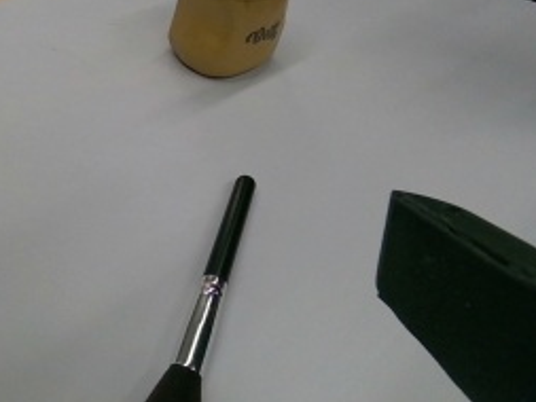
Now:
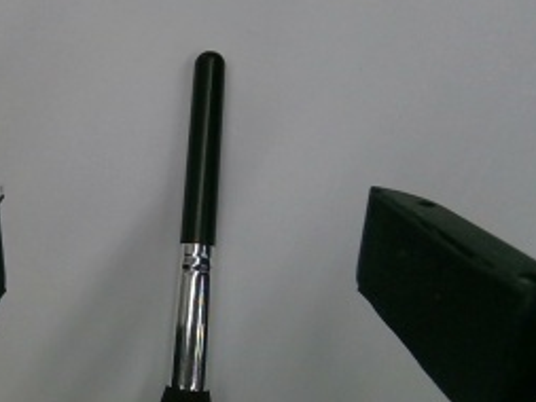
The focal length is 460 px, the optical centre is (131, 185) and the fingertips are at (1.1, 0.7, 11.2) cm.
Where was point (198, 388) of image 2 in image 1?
[194, 368]
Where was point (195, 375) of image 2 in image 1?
[193, 360]
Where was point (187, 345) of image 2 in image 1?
[192, 338]
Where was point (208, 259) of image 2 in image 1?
[220, 289]
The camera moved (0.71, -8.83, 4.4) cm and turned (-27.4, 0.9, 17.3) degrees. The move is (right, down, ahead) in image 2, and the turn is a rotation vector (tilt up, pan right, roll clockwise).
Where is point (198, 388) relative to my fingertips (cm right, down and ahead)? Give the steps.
In image 1: (194, 368)
Lens distortion: small
Corrected for the turn = (194, 368) rotated by (27.4, -0.9, -17.3) degrees = (199, 118)
Parallax in y = 118 - 388 = -270 px
Pixels from centre = 118 - 185 = -67 px
Depth = (focal length × move down - pixels from centre × move ahead) / parallax = (460 × (-8.83) - (-67) × 4.4) / (-270) = (-4061.8 - (-294.8)) / (-270) = -3767 / (-270) = 14.0 cm
Right of the camera = (x - centre x) × depth / focal length = (198 - 131) × 14.0 / 460 = 2.0 cm
Down from the camera = (y - centre y) × depth / focal length = (388 - 185) × 14.0 / 460 = 6.2 cm
Offset = (right, down, depth) - fingertips = (2.0, 6.2, 14.0) - (1.1, 0.7, 11.2) = (0.9, 5.5, 2.8) cm
Between the fingers? no
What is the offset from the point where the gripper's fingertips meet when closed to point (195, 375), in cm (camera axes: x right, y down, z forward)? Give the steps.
In image 1: (193, 360)
Lens distortion: small
Corrected for the turn = (193, 360) rotated by (27.4, -0.9, -17.3) degrees = (197, 111)
Parallax in y = 111 - 375 = -264 px
Pixels from centre = 111 - 185 = -74 px
Depth = (focal length × move down - pixels from centre × move ahead) / parallax = (460 × (-8.83) - (-74) × 4.4) / (-264) = (-4061.8 - (-325.6)) / (-264) = -3736.2 / (-264) = 14.2 cm
Right of the camera = (x - centre x) × depth / focal length = (195 - 131) × 14.2 / 460 = 2.0 cm
Down from the camera = (y - centre y) × depth / focal length = (375 - 185) × 14.2 / 460 = 5.9 cm
Offset = (right, down, depth) - fingertips = (2.0, 5.9, 14.2) - (1.1, 0.7, 11.2) = (0.9, 5.2, 3.0) cm
Between the fingers? no
